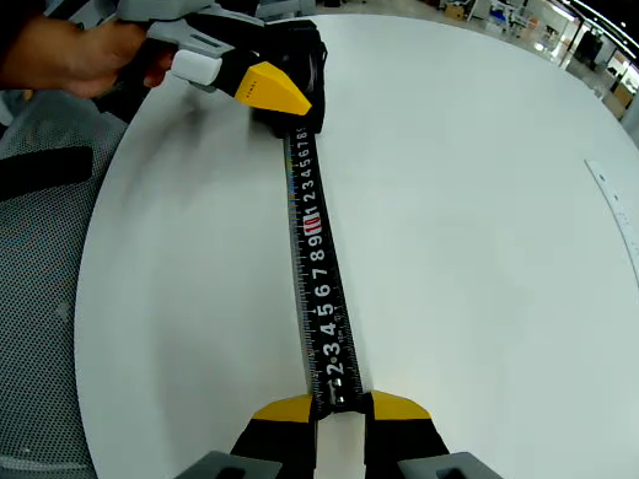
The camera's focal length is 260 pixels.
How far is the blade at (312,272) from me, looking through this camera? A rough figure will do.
About 128 mm
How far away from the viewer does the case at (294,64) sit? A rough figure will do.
About 157 mm
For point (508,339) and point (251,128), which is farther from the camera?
Point (251,128)
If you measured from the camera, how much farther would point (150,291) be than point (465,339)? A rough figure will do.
About 27 mm
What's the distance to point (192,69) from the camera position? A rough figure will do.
About 127 mm
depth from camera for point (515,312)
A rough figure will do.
About 125 mm
